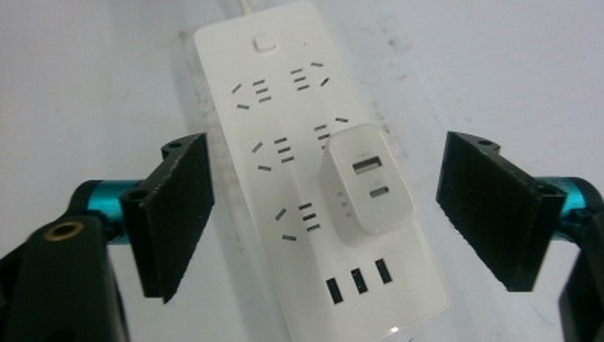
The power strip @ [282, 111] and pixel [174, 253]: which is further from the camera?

power strip @ [282, 111]

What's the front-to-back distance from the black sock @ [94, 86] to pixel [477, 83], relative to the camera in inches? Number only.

not in this picture

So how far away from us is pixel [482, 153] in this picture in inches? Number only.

4

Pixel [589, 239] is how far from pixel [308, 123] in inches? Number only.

6

